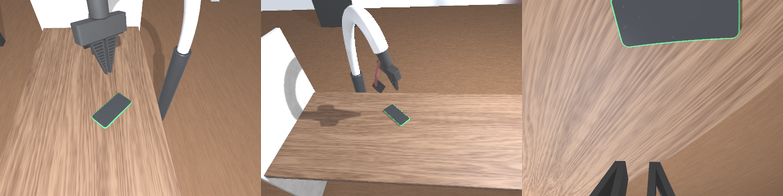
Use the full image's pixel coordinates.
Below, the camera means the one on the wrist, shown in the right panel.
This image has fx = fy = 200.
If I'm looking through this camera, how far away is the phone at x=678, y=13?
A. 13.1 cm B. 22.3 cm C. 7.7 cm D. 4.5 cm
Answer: B.
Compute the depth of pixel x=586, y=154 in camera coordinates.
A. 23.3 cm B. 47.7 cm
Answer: B.
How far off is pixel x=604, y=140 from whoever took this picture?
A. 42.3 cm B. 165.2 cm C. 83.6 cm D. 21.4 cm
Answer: A.
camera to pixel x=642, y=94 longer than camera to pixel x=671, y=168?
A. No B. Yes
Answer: A.
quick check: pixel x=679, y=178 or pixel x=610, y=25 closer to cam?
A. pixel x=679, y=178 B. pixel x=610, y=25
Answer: B.
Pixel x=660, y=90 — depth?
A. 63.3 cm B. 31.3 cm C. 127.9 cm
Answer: B.
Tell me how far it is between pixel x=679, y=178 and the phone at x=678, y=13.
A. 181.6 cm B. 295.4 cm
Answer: A.
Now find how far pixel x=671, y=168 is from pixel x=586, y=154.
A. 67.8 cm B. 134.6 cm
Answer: B.
